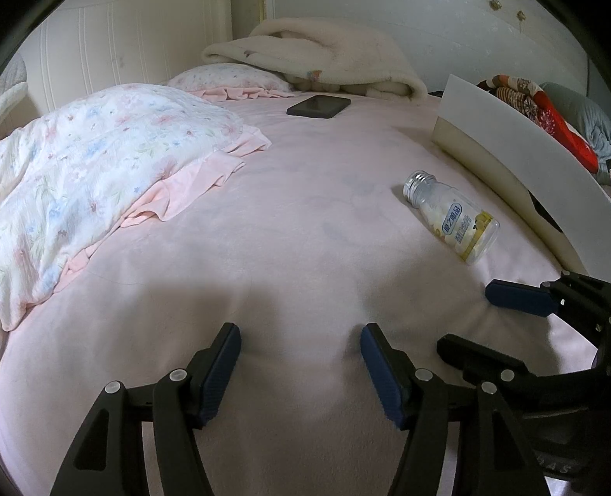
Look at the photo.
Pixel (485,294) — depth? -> Around 119 mm
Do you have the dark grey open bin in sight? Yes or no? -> No
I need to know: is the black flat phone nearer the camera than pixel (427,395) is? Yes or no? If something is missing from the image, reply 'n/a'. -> No
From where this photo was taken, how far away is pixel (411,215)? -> Around 170 mm
